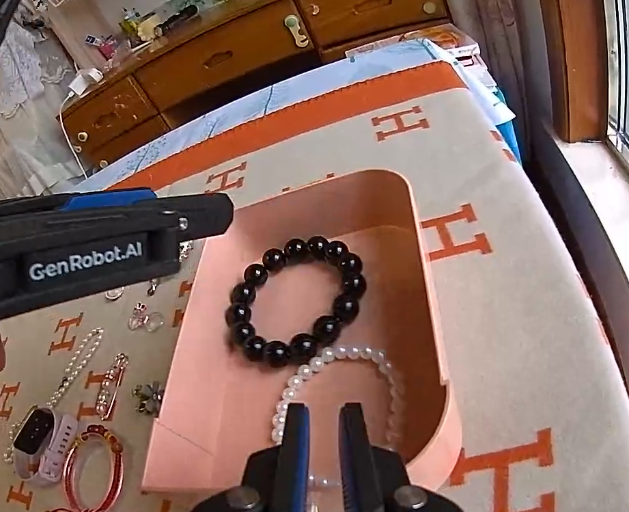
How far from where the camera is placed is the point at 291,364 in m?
0.220

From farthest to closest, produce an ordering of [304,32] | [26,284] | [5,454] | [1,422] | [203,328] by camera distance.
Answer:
[304,32]
[1,422]
[5,454]
[203,328]
[26,284]

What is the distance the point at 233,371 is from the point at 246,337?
2.2 cm

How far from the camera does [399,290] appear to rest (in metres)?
0.225

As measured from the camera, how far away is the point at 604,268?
2.042 feet

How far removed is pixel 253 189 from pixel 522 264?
24.0 centimetres

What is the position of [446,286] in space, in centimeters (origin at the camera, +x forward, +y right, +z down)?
(21.9, 7.2, 1.5)

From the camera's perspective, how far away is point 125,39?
133.1 centimetres

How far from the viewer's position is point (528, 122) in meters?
0.988

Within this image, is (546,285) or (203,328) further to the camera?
(203,328)

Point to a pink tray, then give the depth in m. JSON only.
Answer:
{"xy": [398, 291], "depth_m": 0.226}

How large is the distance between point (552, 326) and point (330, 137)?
26.5 cm

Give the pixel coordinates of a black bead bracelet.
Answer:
(246, 313)

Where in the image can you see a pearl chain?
(78, 359)

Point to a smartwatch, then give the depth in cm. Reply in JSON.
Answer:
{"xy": [37, 437], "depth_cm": 25.6}

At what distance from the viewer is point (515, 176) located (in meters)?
0.254

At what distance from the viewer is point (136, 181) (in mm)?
510

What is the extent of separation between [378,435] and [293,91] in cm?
43.8

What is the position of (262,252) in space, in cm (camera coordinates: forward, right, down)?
(28.7, -3.6, -0.3)

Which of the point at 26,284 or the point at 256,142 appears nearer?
the point at 26,284

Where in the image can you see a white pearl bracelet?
[369, 355]

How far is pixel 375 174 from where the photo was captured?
0.237 metres

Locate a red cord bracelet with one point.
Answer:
[95, 468]
